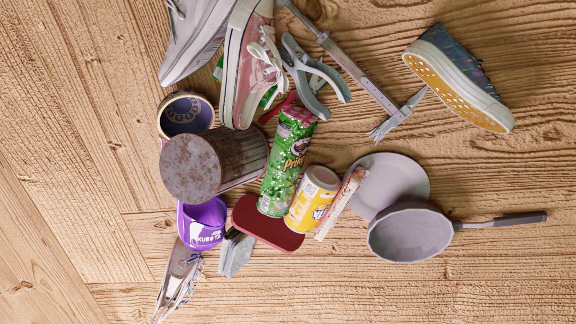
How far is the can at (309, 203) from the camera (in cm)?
87.3
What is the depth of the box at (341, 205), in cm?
85.5
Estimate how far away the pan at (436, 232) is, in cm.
85.8
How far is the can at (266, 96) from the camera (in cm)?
76.2
